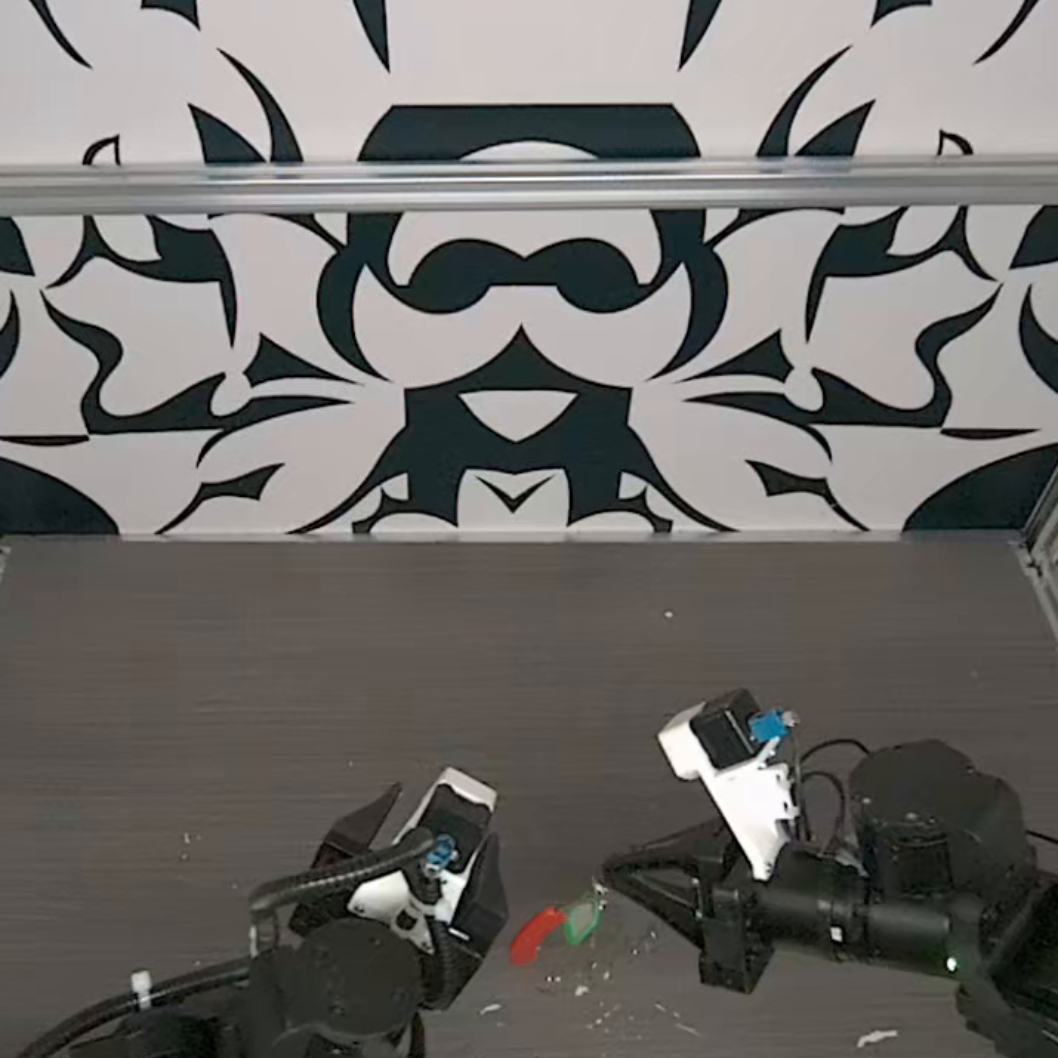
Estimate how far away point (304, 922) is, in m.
0.617
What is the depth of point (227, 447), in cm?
117.7
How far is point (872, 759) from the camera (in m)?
0.524
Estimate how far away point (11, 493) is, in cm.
122.8
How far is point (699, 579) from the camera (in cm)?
125.5
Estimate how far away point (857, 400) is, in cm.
115.8
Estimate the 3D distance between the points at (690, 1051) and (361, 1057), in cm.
48.5
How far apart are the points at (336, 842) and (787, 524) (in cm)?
83.4
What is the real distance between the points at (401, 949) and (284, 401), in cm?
75.1
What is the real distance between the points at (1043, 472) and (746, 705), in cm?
81.3
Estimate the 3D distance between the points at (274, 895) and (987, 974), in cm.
32.4
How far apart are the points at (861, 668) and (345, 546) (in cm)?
56.7
